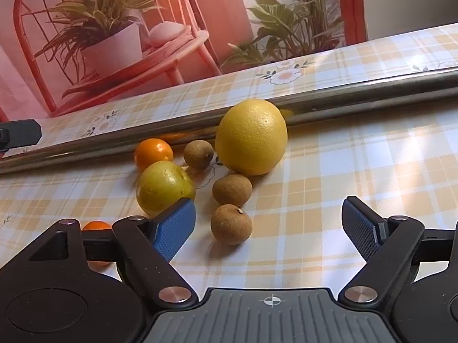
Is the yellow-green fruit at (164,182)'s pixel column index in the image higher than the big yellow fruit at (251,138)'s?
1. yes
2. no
2
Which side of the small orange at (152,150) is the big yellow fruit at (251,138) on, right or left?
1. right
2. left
1
